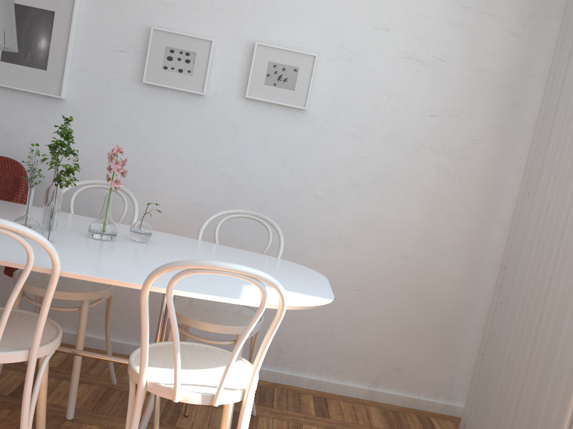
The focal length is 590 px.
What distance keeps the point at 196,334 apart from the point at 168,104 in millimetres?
1208

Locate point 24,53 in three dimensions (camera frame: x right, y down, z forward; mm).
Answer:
(-1284, -791, 2883)

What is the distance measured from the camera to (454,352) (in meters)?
3.13

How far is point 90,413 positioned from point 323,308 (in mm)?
1259

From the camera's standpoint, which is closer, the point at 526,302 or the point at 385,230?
the point at 526,302

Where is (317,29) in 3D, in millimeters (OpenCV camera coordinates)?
(156, -922, 2933)

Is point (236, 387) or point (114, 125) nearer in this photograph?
point (236, 387)

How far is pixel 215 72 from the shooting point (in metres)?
2.95

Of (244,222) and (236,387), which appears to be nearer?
(236,387)

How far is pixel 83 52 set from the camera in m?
2.93

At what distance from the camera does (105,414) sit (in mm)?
2427

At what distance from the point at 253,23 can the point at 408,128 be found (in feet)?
3.09

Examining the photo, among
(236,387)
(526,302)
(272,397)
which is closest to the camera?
(236,387)

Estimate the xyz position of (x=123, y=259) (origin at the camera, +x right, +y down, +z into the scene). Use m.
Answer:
(-0.53, 0.15, 1.90)

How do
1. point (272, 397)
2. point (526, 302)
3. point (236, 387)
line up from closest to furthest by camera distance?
1. point (236, 387)
2. point (526, 302)
3. point (272, 397)

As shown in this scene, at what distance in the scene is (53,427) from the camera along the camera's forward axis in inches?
88.6

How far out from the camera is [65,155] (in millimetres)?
2095

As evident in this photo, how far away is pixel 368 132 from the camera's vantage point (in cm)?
299

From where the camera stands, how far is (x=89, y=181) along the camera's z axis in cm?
271

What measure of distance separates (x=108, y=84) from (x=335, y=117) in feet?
3.78

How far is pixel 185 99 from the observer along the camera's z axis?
9.72 ft

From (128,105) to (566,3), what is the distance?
2150 millimetres

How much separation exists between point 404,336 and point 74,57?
2224 mm
